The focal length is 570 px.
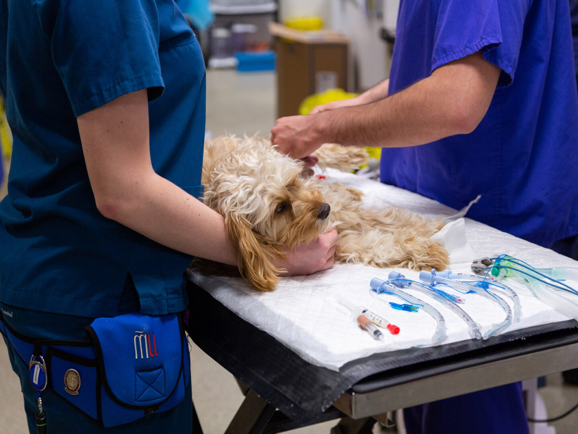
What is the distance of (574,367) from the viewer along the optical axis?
98 centimetres

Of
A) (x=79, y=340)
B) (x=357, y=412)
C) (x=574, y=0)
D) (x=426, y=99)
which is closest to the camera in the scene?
(x=357, y=412)

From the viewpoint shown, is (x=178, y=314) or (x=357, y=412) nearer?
(x=357, y=412)

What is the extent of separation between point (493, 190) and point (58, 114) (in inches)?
43.1

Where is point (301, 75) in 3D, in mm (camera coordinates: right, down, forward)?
(123, -1380, 5600)

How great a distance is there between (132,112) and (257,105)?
675 centimetres

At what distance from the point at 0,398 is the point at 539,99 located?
7.68ft

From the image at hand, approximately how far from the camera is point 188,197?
39.6 inches

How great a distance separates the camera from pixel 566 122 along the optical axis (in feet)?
4.90

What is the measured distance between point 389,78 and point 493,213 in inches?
20.1

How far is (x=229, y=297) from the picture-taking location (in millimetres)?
1140

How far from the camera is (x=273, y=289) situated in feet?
3.77

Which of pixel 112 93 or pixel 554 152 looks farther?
pixel 554 152

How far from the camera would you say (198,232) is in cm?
104

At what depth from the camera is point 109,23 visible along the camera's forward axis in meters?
0.83

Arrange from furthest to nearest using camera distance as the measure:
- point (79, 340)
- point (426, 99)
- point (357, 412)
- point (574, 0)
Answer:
point (574, 0) → point (426, 99) → point (79, 340) → point (357, 412)

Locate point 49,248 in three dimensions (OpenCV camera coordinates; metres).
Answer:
(-0.43, 0.06, 1.03)

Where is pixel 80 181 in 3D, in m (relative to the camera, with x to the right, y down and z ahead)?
(-0.37, -0.06, 1.00)

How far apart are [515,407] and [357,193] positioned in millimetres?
689

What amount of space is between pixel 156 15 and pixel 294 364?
23.6 inches

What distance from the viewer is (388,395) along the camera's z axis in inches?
33.4

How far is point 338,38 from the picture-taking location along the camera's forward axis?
5653mm

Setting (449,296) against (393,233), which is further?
(393,233)
